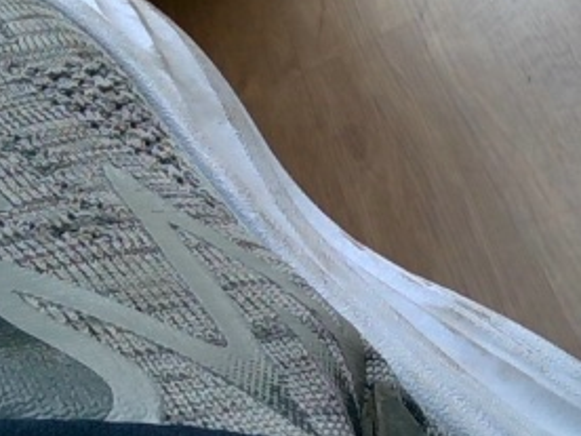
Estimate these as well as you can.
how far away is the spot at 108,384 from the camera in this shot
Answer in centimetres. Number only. 8
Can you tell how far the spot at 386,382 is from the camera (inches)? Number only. 4
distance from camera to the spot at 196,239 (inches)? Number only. 4
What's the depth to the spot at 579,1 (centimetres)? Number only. 71
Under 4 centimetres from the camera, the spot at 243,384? nope
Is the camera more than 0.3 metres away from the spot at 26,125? nope
